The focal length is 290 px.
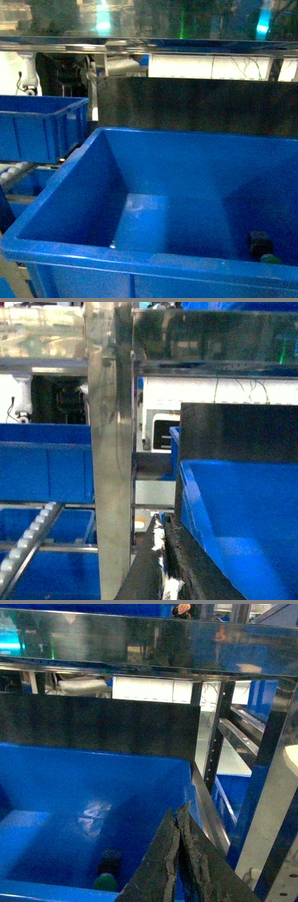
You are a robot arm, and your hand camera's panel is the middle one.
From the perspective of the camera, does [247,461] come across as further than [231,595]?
Yes

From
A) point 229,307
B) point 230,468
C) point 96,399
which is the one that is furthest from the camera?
point 230,468

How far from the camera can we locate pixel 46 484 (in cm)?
75.4

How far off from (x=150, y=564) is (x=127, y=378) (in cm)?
18.4

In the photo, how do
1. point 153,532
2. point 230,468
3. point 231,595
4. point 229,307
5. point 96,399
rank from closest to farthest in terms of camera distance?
point 231,595
point 153,532
point 96,399
point 229,307
point 230,468

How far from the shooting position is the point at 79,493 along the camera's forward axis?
2.501 feet

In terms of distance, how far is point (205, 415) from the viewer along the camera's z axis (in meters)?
0.540

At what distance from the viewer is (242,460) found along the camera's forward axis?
0.564 metres

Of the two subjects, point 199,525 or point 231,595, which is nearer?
point 231,595

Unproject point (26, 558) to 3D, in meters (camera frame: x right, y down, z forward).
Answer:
(-0.240, 0.211, 0.542)

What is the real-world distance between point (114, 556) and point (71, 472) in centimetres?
46.3

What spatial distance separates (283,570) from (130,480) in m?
0.390

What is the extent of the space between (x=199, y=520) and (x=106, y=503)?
12.3 cm

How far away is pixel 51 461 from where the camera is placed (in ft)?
2.416

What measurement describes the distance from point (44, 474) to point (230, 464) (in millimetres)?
477

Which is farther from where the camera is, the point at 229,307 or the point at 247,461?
the point at 247,461

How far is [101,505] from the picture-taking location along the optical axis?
0.941 feet

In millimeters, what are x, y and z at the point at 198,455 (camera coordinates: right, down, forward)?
(95, 9, 561)

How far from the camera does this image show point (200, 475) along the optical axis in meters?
0.553

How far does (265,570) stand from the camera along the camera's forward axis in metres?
0.504

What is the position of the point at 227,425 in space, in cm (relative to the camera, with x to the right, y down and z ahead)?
(14.6, -4.7, 54.5)

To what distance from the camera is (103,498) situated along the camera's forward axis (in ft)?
0.926

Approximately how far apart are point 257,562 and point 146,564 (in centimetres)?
51.9
